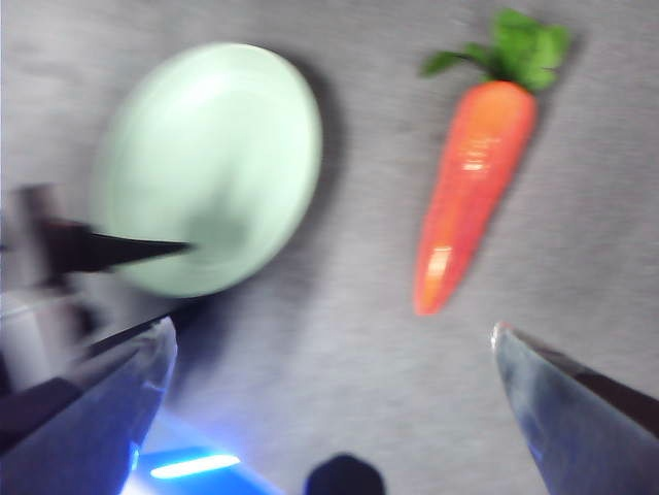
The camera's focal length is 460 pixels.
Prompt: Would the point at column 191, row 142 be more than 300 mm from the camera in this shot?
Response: Yes.

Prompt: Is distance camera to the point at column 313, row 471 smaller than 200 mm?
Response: No.

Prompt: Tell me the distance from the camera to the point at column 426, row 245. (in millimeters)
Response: Maybe 280 mm.

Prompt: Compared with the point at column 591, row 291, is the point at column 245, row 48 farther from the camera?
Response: Yes.

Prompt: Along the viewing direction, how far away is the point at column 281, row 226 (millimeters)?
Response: Somewhere near 330 mm.

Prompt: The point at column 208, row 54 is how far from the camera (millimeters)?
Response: Estimated at 372 mm.

